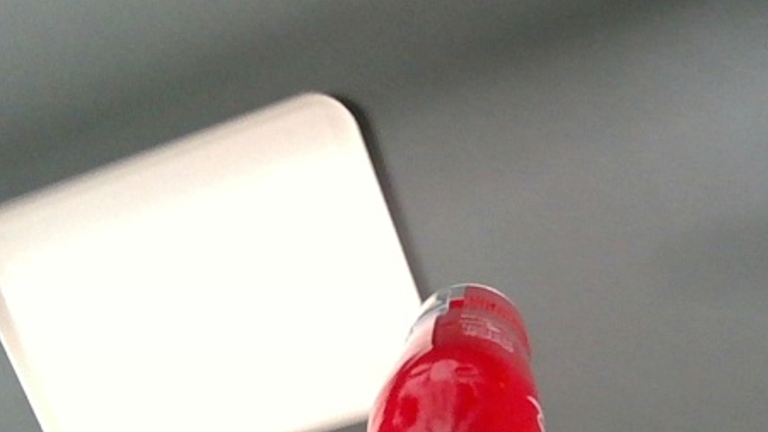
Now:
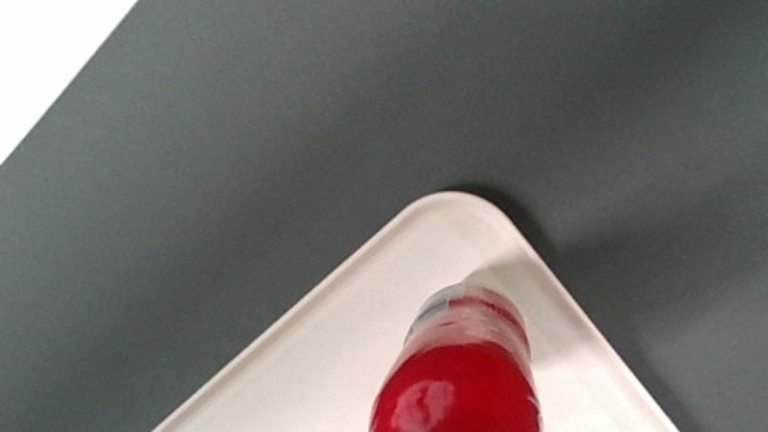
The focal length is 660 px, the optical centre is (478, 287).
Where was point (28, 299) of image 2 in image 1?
[55, 75]
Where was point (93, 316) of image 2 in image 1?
[95, 101]
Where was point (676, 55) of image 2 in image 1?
[476, 81]
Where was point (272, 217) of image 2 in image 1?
[227, 83]
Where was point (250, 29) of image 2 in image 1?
out of view
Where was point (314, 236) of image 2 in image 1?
[249, 104]
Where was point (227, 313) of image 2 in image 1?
[182, 129]
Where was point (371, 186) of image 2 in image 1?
[290, 88]
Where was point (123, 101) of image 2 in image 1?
out of view
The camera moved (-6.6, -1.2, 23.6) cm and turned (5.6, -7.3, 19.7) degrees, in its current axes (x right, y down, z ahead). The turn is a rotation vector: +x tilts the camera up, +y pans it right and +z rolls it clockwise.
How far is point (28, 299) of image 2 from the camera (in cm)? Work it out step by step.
Match in image 1: (55, 75)
Lens distortion: small
With the camera's turn undone = (55, 75) rotated by (-5.6, 7.3, -19.7) degrees = (138, 282)
Parallax in x = 138 - 28 = 110 px
Pixels from centre = 138 - 478 = -340 px
Depth = (focal length * move right - pixels from centre * move ahead) / parallax = (660 * (-6.6) - (-340) * 23.6) / 110 = (-4356 - (-8024)) / 110 = 3668 / 110 = 33.3 cm
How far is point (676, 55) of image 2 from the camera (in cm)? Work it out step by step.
Match in image 1: (476, 81)
Lens distortion: small
With the camera's turn undone = (476, 81) rotated by (-5.6, 7.3, -19.7) degrees = (501, 147)
Parallax in x = 501 - 676 = -175 px
Pixels from centre = 501 - 478 = 23 px
Depth = (focal length * move right - pixels from centre * move ahead) / parallax = (660 * (-6.6) - 23 * 23.6) / (-175) = (-4356 - 542.8) / (-175) = -4898.8 / (-175) = 28.0 cm
